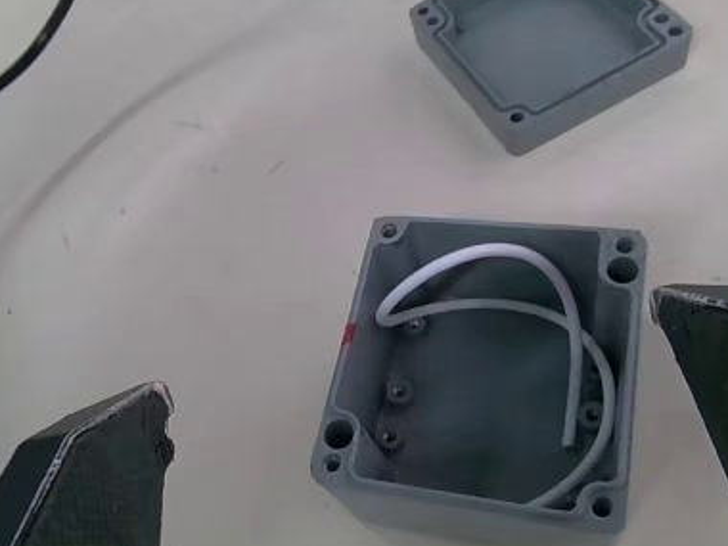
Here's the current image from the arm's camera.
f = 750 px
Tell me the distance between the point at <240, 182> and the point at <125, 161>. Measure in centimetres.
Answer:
4.8 centimetres.
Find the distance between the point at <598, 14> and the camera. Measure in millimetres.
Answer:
281 millimetres.
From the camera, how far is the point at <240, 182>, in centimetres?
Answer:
26.9 centimetres.
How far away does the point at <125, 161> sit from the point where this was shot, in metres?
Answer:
0.282 metres.
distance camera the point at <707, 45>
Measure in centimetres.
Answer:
27.5 centimetres.
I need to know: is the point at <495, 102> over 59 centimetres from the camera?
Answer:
No.
